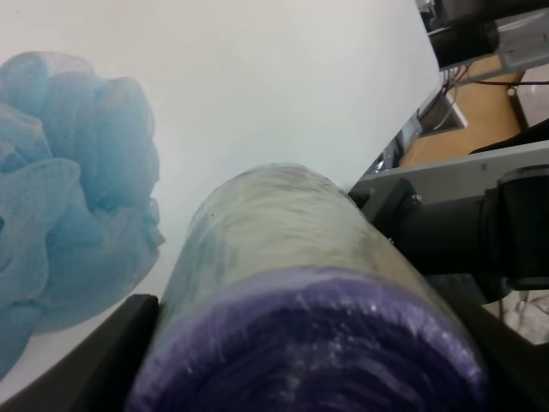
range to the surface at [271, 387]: 74 mm
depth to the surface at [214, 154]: 417 mm
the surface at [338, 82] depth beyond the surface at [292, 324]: 471 mm
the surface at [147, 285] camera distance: 365 mm
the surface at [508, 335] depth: 83 mm
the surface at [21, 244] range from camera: 208 mm
